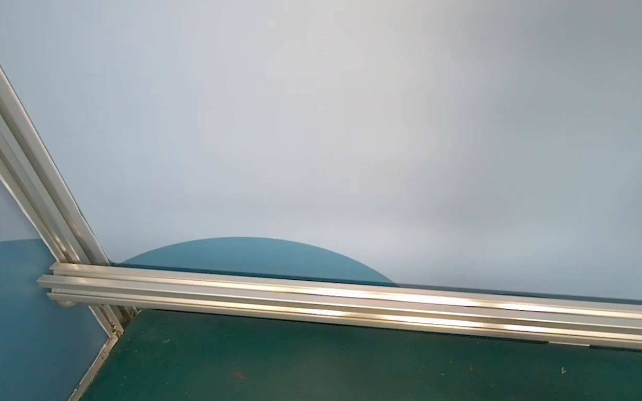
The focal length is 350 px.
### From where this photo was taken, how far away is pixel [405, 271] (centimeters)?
Approximately 38.5 cm.

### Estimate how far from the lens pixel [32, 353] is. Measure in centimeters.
Approximately 38.2 cm.

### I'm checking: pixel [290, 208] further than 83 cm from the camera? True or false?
False.

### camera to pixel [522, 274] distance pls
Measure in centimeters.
Approximately 36.1 cm.

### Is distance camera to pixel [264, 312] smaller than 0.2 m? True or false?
False.

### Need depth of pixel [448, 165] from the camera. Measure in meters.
Approximately 0.313 m.

